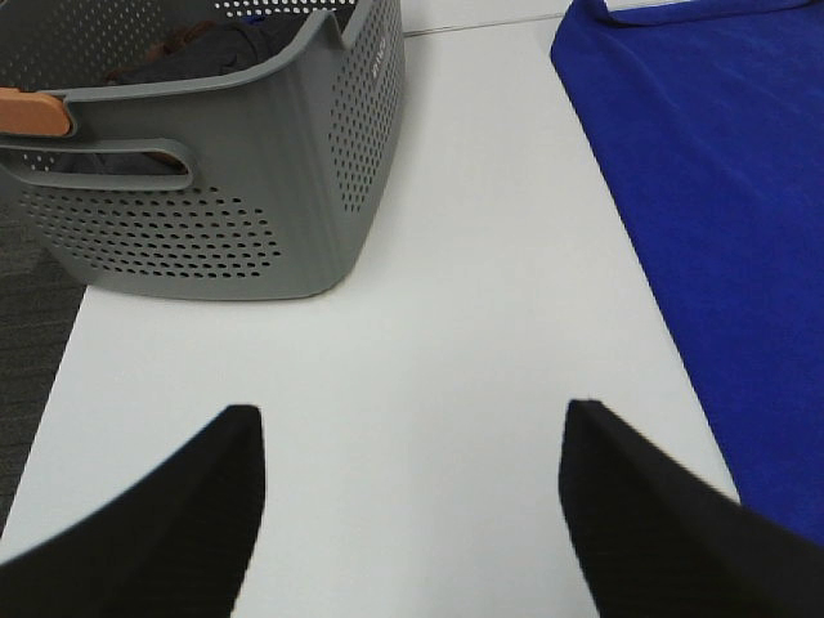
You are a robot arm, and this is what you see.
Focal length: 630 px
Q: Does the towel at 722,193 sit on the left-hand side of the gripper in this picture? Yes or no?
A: no
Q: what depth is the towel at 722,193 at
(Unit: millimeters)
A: 489 mm
